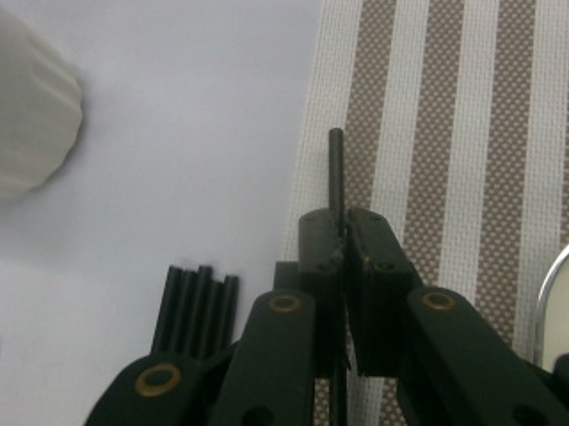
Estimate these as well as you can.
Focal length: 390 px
Let me know whether the single thin black chopstick near (336, 167) is farther from the camera than 300 mm.
no
Let me know whether point (228, 336) is farther from the camera than 78 mm.
yes
Let me know whether the striped placemat near (495, 134) is farther from the camera than 70 mm.
yes
Let me know whether point (443, 102) is farther from the camera than 200 mm.
no
Let me know whether point (427, 22) is farther from the camera than 60 mm.
yes
Let me know whether point (537, 148) is farther from the camera than 200 mm.
no
what is distance of point (299, 23) to the camera
Answer in millimeters. No need to be exact.
136 mm
